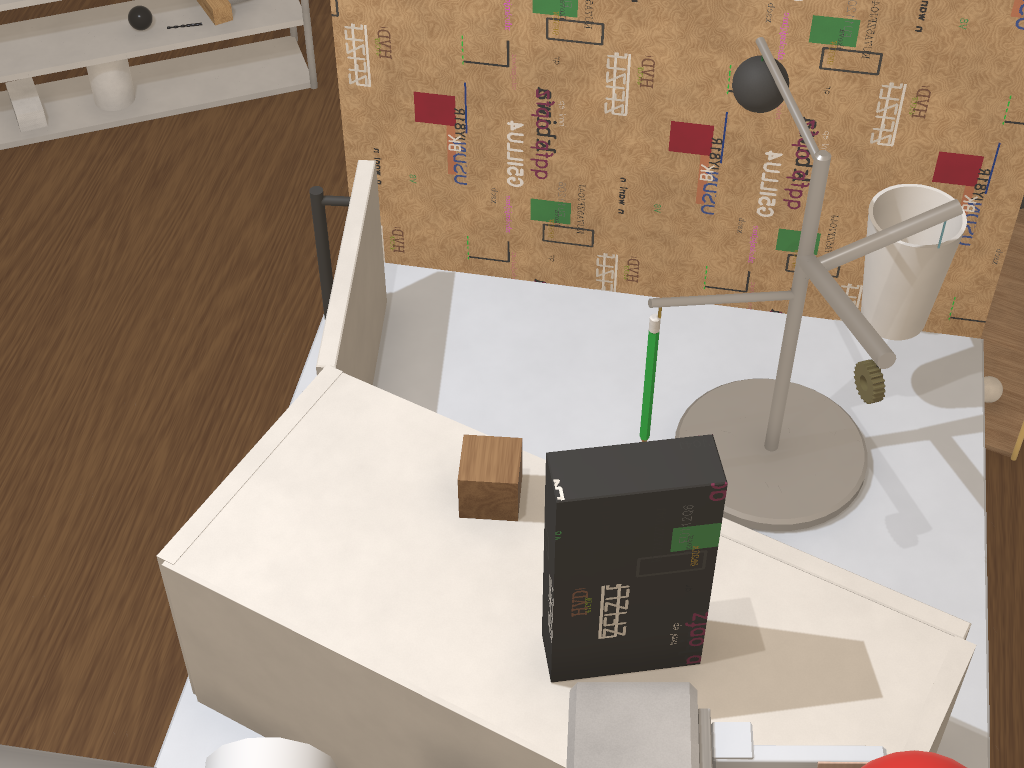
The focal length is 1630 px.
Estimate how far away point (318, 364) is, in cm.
113.8
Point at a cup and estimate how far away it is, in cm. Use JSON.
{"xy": [904, 266], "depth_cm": 118.2}
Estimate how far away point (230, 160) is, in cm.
286.2
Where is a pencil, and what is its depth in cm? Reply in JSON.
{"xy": [649, 376], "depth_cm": 117.1}
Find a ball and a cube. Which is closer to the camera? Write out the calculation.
Ball: pixel (757, 85), depth: about 112.6 cm
Cube: pixel (490, 477), depth: about 101.9 cm
Comparison: 101.9 < 112.6
Answer: cube
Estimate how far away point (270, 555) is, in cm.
102.5
